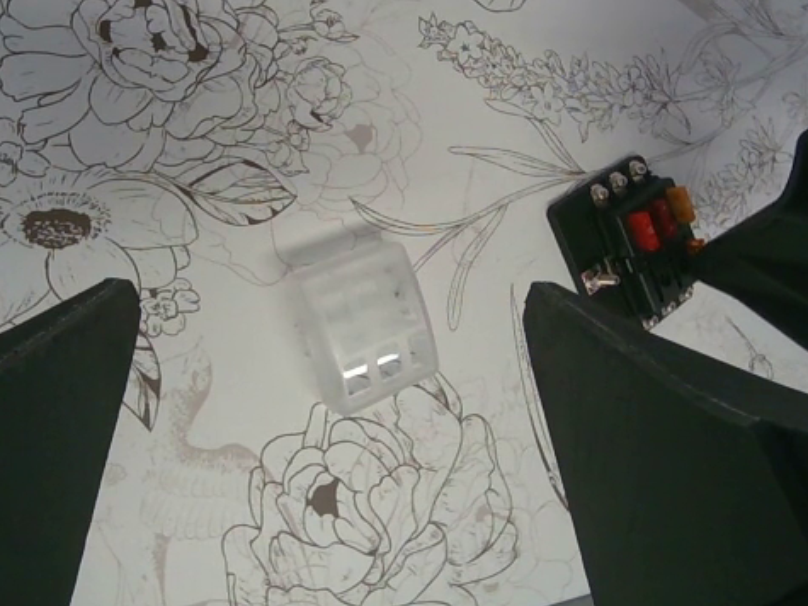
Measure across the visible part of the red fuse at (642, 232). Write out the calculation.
Physical size ≈ 2.1 cm
Endpoints: (636, 211), (649, 251)
Size in pixels = √((649 − 636)² + (251 − 211)²) = 42 px
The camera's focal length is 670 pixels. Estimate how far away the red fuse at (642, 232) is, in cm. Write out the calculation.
Depth = focal length × physical size / size in pixels = 670 × 2.1 / 42 = 33.5 cm
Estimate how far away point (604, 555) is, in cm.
10.6
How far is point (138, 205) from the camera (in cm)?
25.1
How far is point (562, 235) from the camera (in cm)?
32.8
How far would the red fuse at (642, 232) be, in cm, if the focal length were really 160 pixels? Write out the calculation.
Depth = focal length × physical size / size in pixels = 160 × 2.1 / 42 = 8.0 cm
